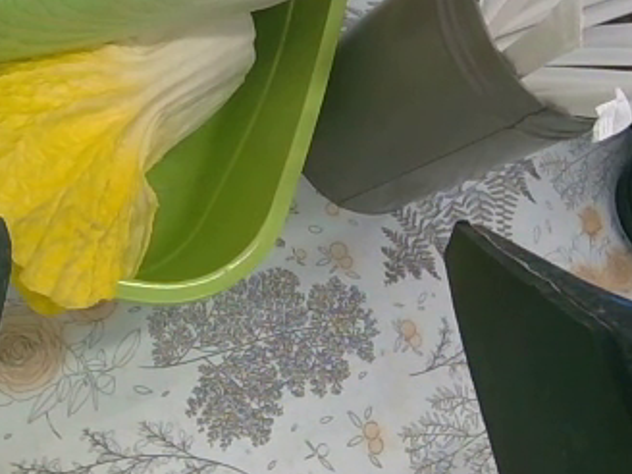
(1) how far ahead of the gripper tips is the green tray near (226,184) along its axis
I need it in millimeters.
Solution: Something like 141 millimeters.
